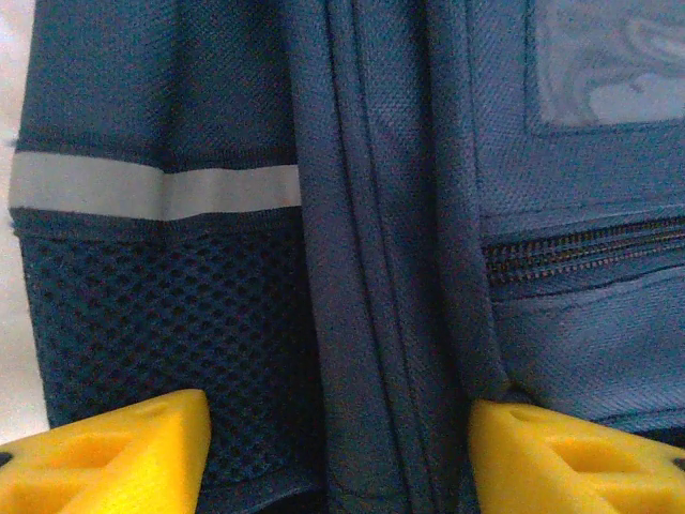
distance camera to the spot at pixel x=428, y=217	8 centimeters
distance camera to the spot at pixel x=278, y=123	10 centimeters
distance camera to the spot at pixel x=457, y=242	8 centimeters
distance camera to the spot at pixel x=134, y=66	8 centimeters
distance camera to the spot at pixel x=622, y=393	9 centimeters
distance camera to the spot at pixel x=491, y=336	8 centimeters
